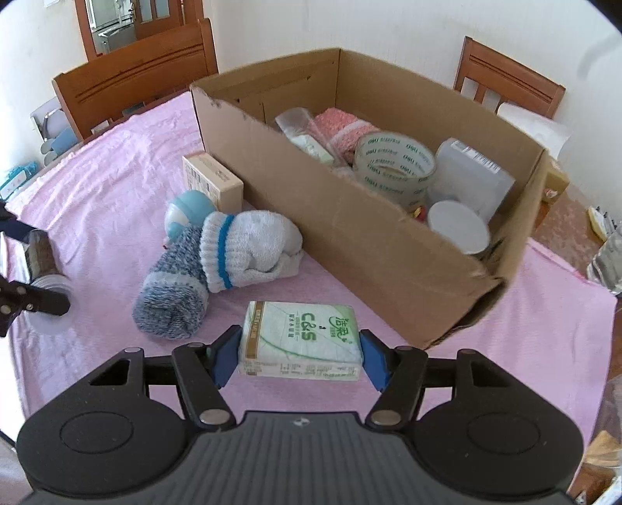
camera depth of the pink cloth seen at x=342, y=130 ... 30.0 cm.
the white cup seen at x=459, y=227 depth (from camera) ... 14.2 cm.
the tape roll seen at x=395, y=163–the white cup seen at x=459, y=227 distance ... 19.2 cm.
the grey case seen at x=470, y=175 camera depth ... 23.8 cm.
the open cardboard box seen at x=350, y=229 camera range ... 16.8 cm.
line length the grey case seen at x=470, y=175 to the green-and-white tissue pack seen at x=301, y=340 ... 23.5 cm.
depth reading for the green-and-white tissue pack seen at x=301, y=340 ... 12.3 cm.
